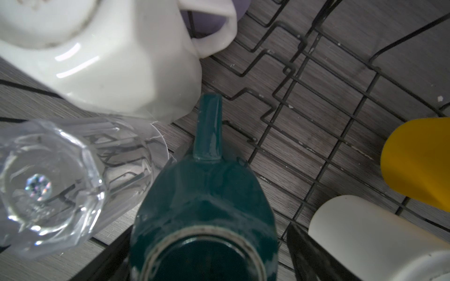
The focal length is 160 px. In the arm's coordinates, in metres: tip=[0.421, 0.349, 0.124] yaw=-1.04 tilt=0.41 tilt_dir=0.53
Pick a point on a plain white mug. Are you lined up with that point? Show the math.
Plain white mug: at (114, 53)
Going straight down, the gripper lands at: (217, 183)
Offset right in the image ~ -0.033 m
Offset up in the image ~ 0.078 m
Image right, in the arm's axes = (cos(yaw), sin(yaw)) = (cos(-1.04), sin(-1.04)) = (0.506, -0.862)
Image up, in the arm's axes = (-sin(yaw), cos(yaw)) = (0.862, 0.506)
Move = offset right * image right + offset up * image up = -0.033 * (0.506, -0.862) + 0.078 * (0.862, 0.506) = (0.051, 0.068) m
Target = tip + move = (0.421, 0.349) + (0.051, 0.068) = (0.472, 0.417) m
Distance to move = sqrt(0.051**2 + 0.068**2) = 0.085 m
Lined up (within 0.02 m)? 0.085 >= 0.02, so no
